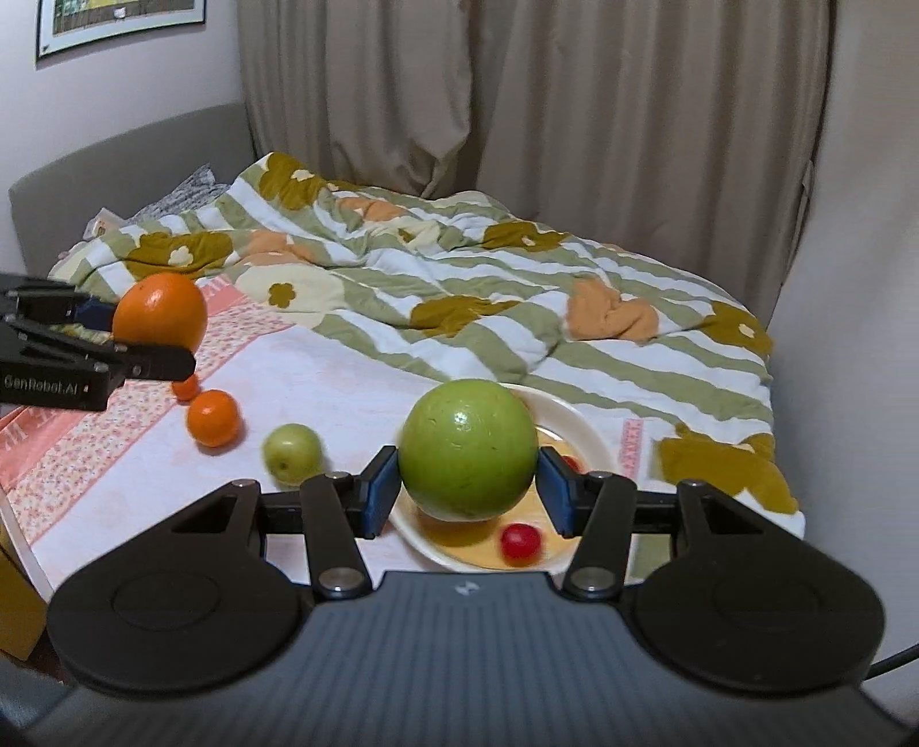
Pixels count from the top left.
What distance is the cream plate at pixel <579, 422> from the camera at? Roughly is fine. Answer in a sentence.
The distance from the camera to the cream plate at pixel <579, 422> comes out to 389 millimetres.
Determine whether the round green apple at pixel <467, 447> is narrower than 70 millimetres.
yep
